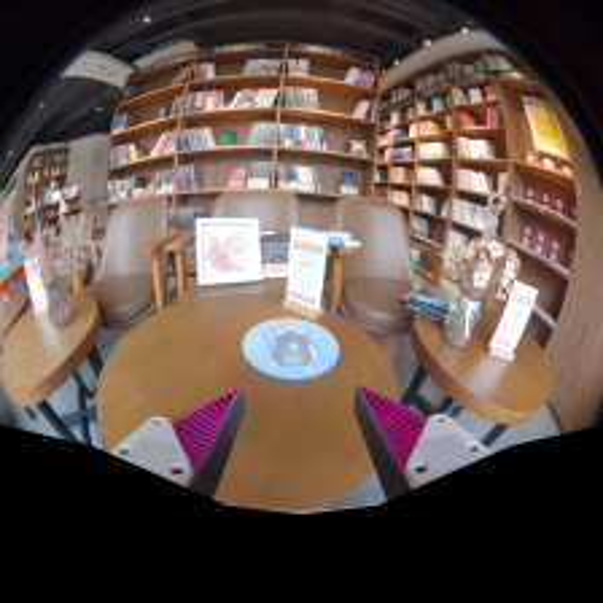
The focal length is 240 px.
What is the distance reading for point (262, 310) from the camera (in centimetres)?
61.0

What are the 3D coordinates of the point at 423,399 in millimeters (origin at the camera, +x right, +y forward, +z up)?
(521, 842, -423)

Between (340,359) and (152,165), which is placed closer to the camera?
(340,359)

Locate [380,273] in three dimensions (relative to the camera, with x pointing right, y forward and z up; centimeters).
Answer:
(43.6, 124.6, 15.1)

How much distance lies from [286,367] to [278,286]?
58.0 centimetres

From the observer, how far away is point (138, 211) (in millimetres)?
995

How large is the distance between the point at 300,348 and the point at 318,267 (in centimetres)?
20.3

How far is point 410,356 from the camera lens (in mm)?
1321

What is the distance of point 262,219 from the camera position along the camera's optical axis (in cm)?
110.8

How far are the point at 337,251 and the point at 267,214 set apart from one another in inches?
18.04

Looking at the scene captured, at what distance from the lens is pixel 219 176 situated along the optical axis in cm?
190.0

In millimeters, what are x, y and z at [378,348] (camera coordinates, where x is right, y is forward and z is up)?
(171, 503, -108)

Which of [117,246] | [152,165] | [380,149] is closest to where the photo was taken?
[117,246]

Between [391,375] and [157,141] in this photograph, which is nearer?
[391,375]

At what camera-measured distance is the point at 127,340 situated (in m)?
0.427

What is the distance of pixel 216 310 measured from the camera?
59.0cm

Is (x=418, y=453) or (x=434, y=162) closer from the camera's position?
(x=418, y=453)

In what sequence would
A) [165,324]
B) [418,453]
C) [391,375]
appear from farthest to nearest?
[165,324]
[391,375]
[418,453]

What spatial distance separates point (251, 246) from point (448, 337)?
84.2 centimetres

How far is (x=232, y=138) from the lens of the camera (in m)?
1.705

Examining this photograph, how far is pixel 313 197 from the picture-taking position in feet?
6.855

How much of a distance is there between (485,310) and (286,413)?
880 mm

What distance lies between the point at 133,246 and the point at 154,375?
100.6 centimetres
